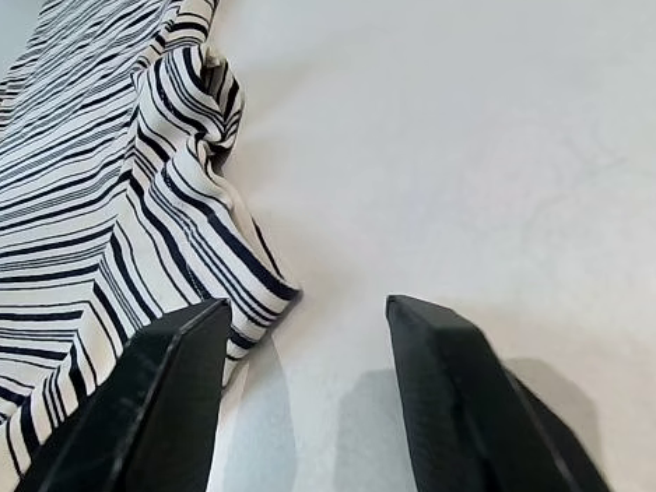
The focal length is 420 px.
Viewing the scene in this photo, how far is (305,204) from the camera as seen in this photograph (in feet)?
0.47

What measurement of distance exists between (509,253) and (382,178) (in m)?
0.05

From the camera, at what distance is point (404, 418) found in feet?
0.31

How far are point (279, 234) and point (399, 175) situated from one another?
44 mm

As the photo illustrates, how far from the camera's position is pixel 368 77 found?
155 millimetres

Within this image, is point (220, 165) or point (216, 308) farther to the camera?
point (220, 165)

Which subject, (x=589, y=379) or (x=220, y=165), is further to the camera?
(x=220, y=165)

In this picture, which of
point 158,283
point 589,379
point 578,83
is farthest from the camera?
point 158,283

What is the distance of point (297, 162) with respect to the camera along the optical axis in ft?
0.51

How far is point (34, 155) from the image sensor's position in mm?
299

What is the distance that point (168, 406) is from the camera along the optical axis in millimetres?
62

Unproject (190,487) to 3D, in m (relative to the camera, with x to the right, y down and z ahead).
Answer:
(-0.024, 0.042, 0.070)

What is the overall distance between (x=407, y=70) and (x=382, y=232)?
0.194 ft

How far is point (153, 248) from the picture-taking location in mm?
166

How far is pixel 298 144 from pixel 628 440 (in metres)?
0.13

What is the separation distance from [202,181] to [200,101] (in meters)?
0.04

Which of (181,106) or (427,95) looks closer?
(427,95)

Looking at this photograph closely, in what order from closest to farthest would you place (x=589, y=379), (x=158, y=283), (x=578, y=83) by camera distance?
(x=589, y=379) < (x=578, y=83) < (x=158, y=283)

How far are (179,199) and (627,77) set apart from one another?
0.472 feet

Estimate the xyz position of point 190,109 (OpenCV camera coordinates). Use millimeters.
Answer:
(-59, -58, 185)

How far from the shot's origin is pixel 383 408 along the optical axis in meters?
0.10

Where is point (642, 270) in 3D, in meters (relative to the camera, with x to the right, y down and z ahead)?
(0.065, 0.005, 0.090)

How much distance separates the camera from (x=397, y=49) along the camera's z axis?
15.4cm
